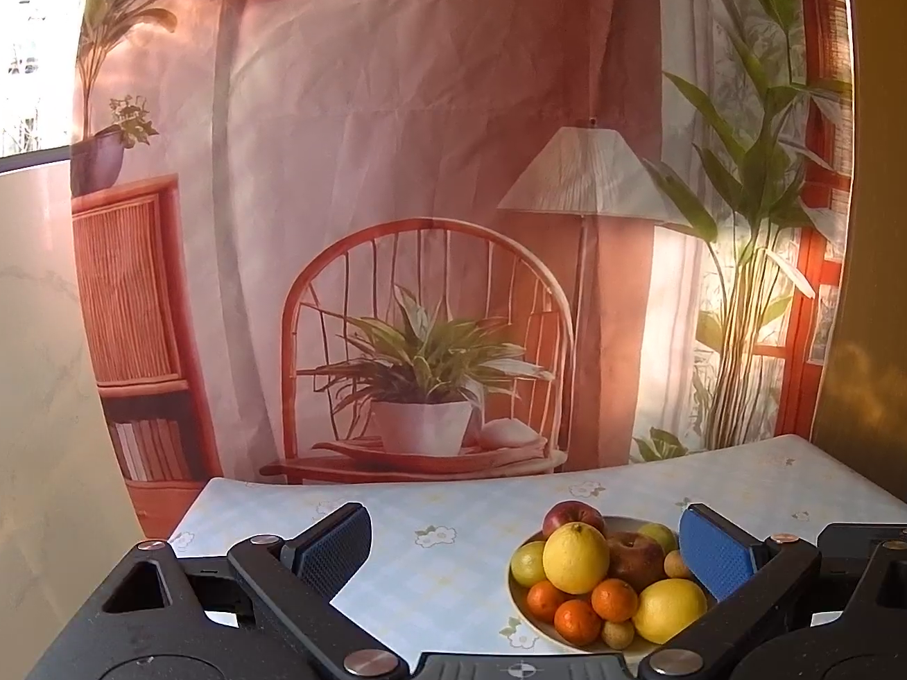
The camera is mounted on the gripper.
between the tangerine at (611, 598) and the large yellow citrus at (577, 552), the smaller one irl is the tangerine.
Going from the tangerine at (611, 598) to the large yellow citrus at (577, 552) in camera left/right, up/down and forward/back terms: 27 mm left, 36 mm up and 12 mm forward.
